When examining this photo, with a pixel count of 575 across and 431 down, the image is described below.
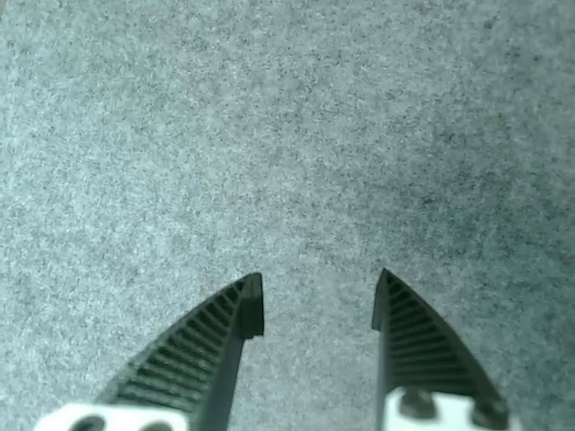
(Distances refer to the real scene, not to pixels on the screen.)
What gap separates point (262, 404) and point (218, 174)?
0.369 ft

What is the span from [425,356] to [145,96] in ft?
0.571

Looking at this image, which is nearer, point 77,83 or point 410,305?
point 410,305

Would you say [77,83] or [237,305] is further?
[77,83]

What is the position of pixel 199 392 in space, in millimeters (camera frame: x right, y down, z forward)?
(-16, 37, 84)

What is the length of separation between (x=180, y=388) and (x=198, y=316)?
0.085 feet

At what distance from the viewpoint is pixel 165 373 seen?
8.9 centimetres

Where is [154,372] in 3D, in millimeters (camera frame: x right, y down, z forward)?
(-27, 35, 89)

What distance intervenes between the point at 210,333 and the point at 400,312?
49 mm

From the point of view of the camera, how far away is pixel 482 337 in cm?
19.0

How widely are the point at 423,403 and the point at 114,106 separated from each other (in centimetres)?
19.1

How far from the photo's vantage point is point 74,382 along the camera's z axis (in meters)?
0.211

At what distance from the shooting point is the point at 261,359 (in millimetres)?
197

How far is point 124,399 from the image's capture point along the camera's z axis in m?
0.081

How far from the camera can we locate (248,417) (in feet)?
0.647

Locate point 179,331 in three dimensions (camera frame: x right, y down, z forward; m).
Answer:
(-0.025, 0.030, 0.102)

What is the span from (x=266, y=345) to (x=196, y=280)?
46 mm

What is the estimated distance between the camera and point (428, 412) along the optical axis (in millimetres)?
73

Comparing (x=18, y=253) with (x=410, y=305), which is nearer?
(x=410, y=305)

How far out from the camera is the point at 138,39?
203 mm

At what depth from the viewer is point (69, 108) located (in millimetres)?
208
